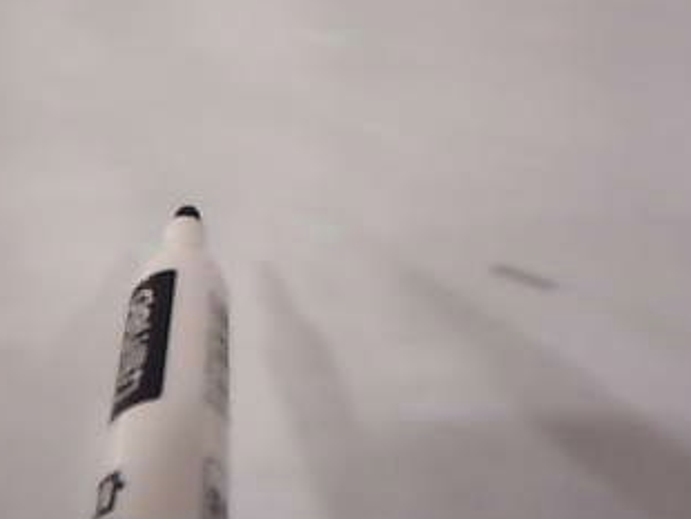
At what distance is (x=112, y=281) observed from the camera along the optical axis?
22.3 centimetres

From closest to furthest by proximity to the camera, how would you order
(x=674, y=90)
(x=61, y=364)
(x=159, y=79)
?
(x=674, y=90)
(x=159, y=79)
(x=61, y=364)

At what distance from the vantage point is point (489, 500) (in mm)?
215

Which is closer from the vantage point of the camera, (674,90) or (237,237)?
(674,90)

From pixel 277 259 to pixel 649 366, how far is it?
75 millimetres

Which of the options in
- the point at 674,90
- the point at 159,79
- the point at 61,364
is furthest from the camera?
the point at 61,364

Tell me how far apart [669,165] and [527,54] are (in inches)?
1.26

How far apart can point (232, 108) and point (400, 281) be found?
4.9 cm

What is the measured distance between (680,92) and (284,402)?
10.0 centimetres

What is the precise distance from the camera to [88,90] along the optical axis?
21.3 cm

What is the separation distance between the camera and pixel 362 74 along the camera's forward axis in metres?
0.20

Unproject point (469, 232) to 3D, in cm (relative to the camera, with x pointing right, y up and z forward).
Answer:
(2.4, 0.5, 20.1)

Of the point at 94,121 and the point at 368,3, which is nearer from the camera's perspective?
the point at 368,3

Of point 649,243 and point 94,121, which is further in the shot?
point 94,121

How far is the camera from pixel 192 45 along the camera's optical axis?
0.20m

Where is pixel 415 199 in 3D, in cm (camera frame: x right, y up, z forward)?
(1.4, 1.2, 20.2)

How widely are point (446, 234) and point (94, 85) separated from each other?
0.08 meters

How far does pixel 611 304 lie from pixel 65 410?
0.409ft

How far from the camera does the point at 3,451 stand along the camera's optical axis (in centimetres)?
24.3

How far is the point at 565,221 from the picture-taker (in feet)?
0.64

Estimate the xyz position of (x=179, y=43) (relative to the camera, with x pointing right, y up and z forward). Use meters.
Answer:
(-0.034, 0.045, 0.205)

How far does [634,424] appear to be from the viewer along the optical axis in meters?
0.20

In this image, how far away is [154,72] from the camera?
0.683ft
